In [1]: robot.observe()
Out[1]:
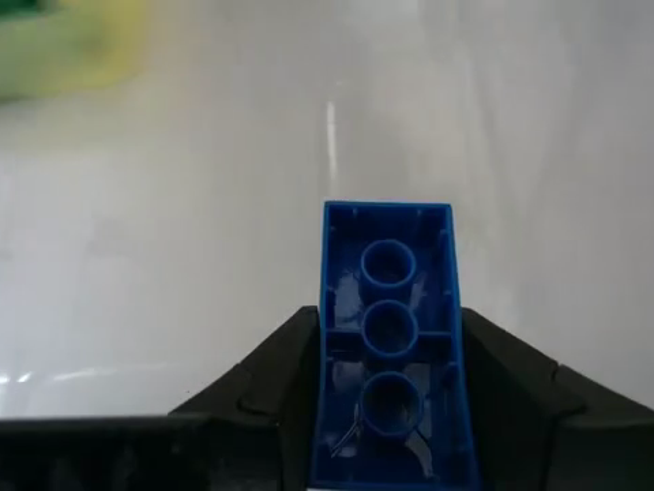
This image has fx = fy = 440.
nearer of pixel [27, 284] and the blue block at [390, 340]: The blue block at [390, 340]
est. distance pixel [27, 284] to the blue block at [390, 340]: 269 millimetres
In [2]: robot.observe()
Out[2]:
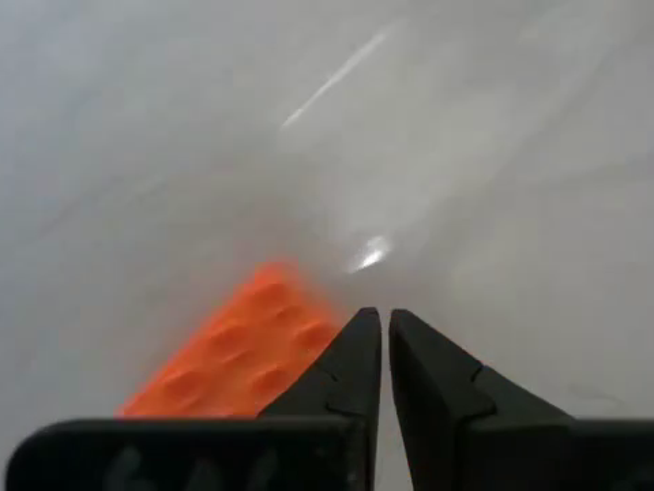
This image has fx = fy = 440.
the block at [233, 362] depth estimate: 120 millimetres
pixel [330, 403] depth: 61 millimetres
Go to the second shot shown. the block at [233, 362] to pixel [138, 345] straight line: 31 millimetres
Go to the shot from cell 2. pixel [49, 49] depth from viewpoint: 125 millimetres
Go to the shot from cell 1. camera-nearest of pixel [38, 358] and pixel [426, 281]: Pixel [426, 281]
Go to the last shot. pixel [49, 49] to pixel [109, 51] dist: 16 millimetres
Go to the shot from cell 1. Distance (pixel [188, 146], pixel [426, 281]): 227 millimetres
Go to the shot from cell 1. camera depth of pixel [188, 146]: 291 millimetres
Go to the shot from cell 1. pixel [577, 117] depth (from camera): 233 millimetres
